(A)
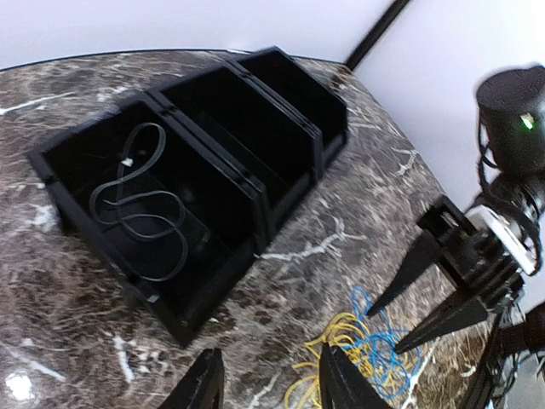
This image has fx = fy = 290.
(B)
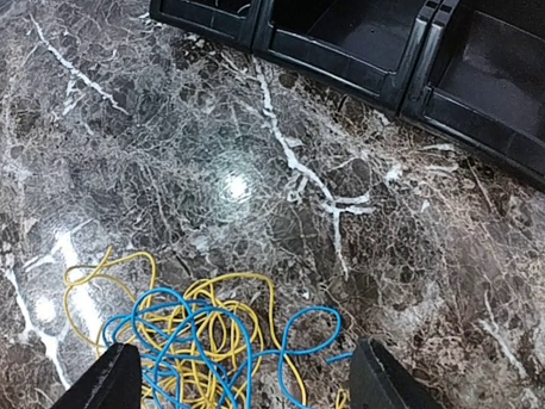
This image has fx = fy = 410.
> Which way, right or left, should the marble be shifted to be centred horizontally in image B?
right
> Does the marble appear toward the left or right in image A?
left
